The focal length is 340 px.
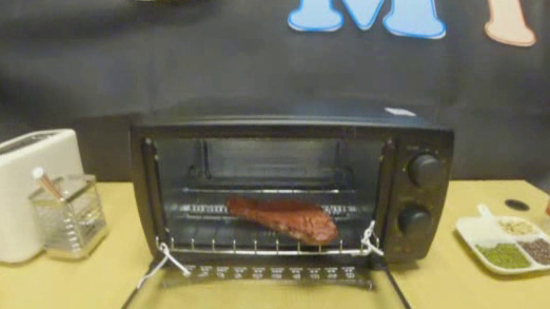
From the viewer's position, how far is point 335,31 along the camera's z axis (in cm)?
70.0

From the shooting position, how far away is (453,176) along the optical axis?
30.23 inches

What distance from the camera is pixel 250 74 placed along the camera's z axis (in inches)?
28.10

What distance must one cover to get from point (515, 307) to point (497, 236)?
167 mm

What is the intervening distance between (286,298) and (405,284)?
0.495 ft

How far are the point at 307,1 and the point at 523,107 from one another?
0.639 m

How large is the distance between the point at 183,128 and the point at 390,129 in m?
0.218

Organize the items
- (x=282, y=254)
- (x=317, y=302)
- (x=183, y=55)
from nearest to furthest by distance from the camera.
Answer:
(x=317, y=302) < (x=282, y=254) < (x=183, y=55)

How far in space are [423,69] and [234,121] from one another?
0.574m

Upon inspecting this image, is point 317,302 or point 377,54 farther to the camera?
point 377,54

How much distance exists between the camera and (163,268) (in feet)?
1.292

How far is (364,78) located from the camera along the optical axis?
2.380ft

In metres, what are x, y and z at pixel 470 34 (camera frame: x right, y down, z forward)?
(0.489, -0.361, 0.700)

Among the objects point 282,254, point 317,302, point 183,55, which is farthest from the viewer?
point 183,55

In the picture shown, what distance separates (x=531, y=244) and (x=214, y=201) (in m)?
0.508

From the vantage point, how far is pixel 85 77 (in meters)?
0.667

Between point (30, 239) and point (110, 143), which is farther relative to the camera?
point (110, 143)

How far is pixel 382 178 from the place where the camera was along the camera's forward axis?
0.366m

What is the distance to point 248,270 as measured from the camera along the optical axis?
386 millimetres

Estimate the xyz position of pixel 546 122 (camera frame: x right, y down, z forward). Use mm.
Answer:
(772, -132, 728)

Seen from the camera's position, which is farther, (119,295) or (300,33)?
(300,33)

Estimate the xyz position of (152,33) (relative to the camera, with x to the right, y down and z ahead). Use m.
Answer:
(-0.265, -0.309, 0.664)

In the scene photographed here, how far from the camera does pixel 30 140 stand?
1.552 feet
